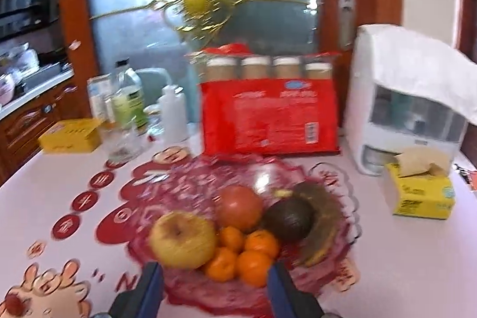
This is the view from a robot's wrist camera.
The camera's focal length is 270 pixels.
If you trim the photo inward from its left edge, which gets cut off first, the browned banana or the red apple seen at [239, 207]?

The red apple

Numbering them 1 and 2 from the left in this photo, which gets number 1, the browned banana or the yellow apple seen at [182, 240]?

The yellow apple

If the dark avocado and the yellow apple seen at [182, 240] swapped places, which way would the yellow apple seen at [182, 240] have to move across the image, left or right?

Right

